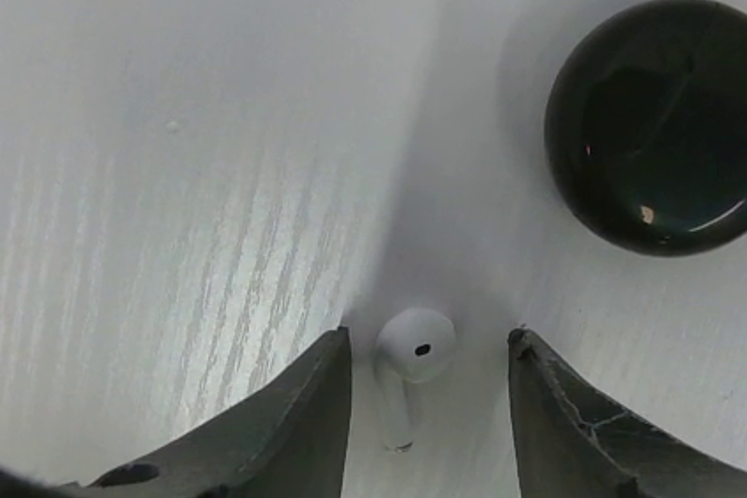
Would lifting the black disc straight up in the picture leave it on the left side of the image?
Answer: No.
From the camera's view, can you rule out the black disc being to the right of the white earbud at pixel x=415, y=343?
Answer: No.
